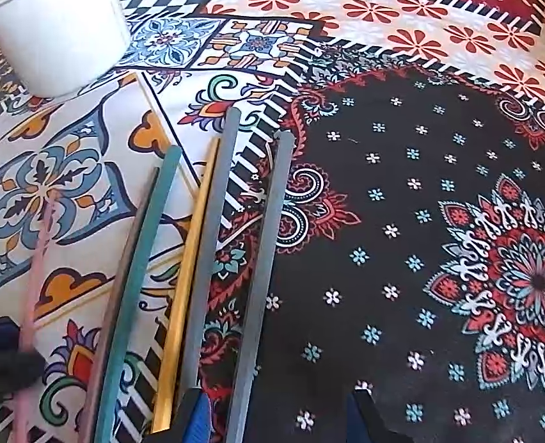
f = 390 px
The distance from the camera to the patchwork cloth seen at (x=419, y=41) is 24 cm.
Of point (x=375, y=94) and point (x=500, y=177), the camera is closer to point (x=500, y=177).
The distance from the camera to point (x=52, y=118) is 22 cm.
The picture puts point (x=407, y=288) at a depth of 15 cm.
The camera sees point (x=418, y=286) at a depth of 15 cm.
